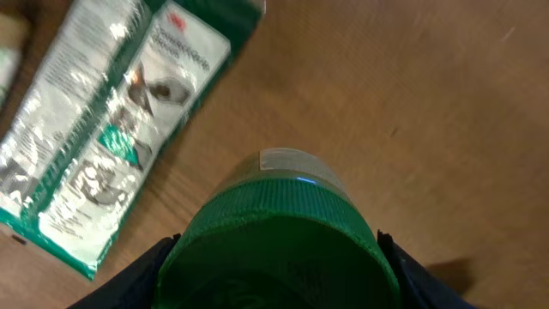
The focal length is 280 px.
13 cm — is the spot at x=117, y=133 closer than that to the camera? No.
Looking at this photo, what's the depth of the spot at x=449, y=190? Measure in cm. 24.2 cm.
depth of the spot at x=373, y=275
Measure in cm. 7.2 cm.
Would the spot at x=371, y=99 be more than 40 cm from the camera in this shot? No.
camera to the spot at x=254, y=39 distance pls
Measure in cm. 23.8 cm.
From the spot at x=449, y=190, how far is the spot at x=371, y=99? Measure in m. 0.107 m.
